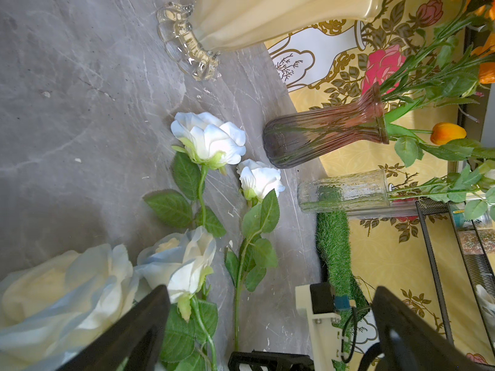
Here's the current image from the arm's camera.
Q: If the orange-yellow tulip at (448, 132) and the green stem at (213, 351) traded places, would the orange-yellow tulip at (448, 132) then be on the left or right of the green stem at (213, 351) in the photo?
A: Left
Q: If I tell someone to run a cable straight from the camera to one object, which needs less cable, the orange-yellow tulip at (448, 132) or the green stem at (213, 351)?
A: The green stem
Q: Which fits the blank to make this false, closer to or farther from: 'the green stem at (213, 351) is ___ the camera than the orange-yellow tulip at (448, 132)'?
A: Farther from
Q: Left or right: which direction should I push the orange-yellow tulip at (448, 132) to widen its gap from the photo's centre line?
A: Right
